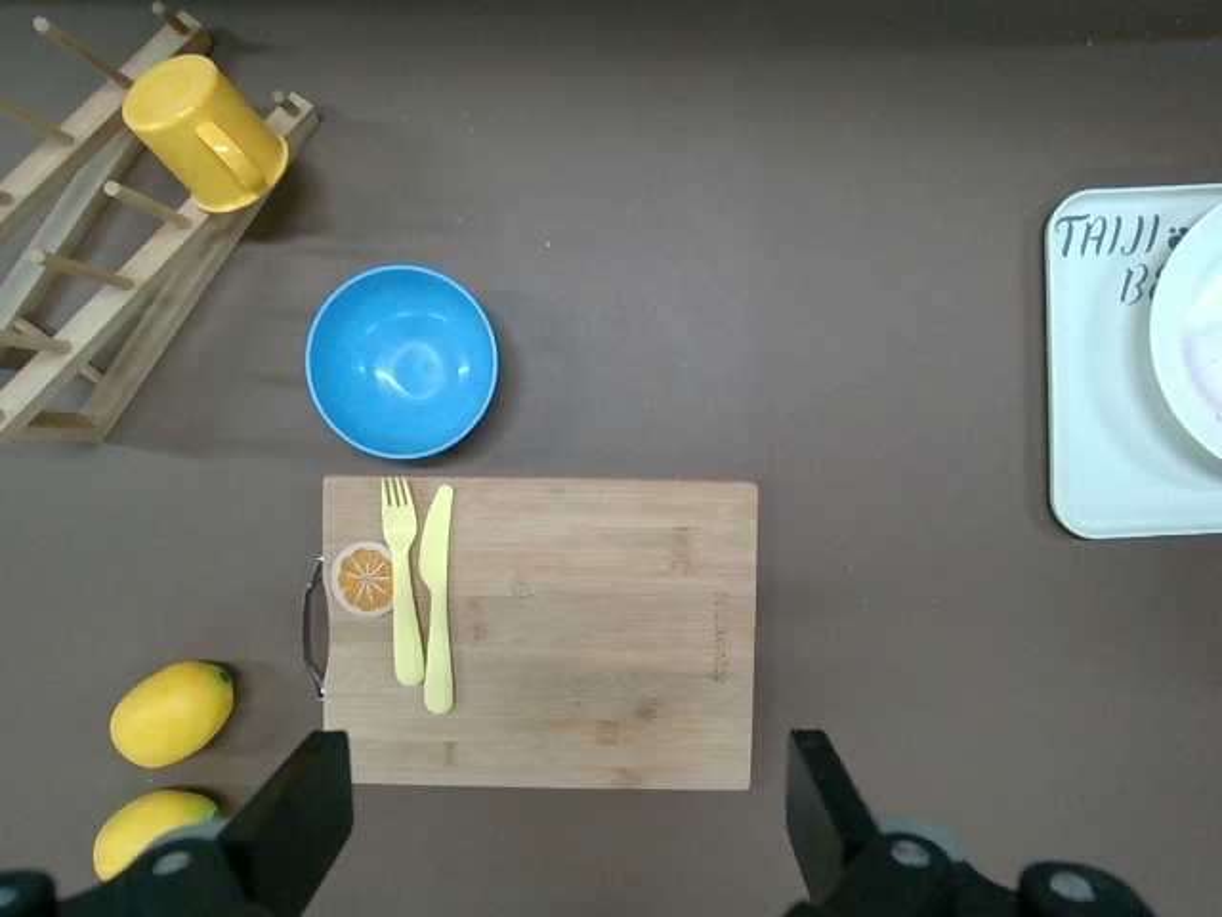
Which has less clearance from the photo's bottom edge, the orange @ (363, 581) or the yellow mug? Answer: the orange
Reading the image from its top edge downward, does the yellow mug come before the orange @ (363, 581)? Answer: yes
